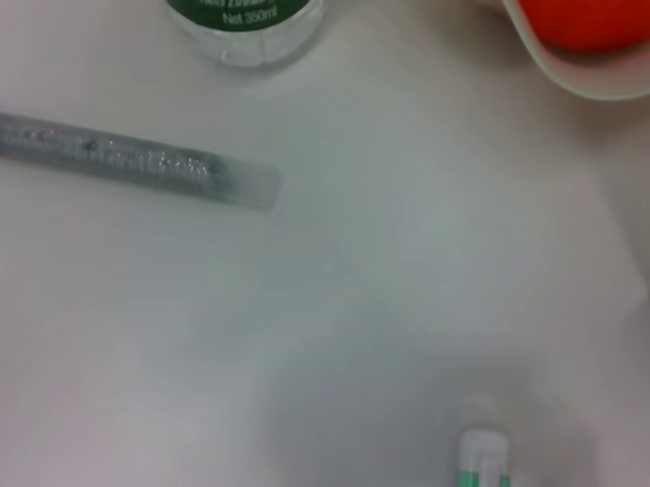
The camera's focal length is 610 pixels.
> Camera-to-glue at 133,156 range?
21.0cm.
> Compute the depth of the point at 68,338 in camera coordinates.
20.3cm.
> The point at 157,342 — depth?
20.3cm.
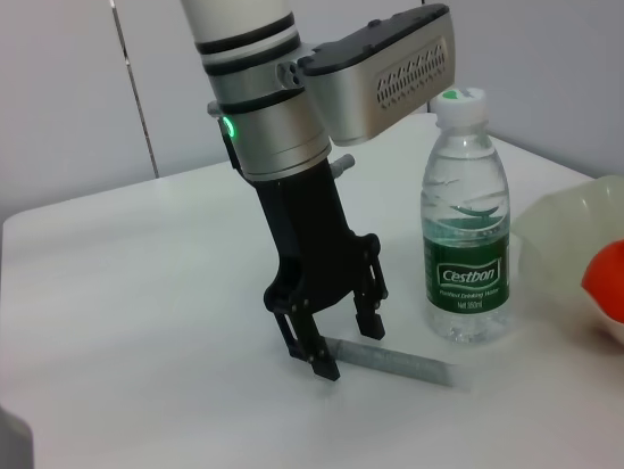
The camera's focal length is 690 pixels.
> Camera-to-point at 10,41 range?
79.2cm.
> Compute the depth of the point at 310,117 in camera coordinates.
38.7cm.
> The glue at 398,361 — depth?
47.8cm.
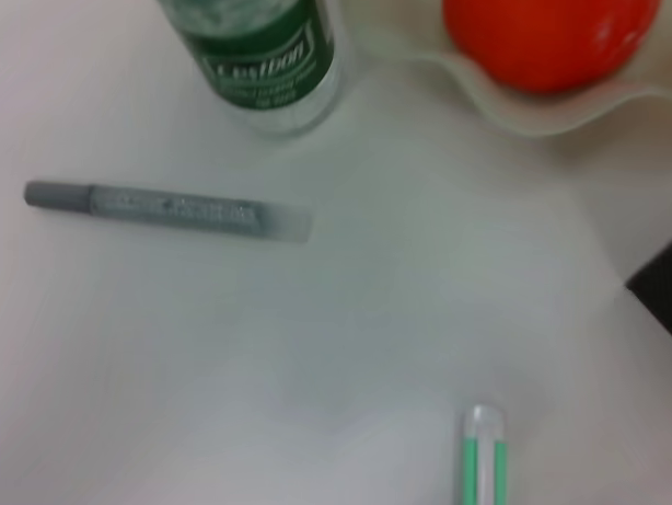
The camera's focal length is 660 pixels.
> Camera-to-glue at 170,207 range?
29.5cm.
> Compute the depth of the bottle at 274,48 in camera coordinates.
24.3cm.
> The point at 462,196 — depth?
28.7cm.
